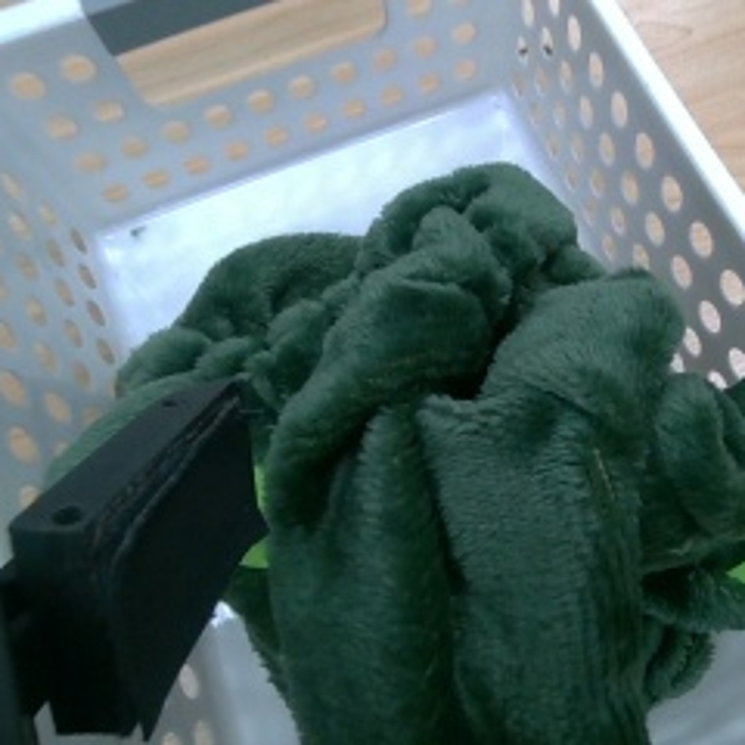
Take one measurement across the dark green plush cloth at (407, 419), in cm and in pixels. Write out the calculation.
Real size ≈ 15.9 cm
Edge pixels: (249, 249), (664, 697)
Size in pixels = sqrt((664 - 249)^2 + (697 - 249)^2) = 611 px
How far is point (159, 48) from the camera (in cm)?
19.3
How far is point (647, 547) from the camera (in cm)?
10.8
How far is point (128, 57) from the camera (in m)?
0.192
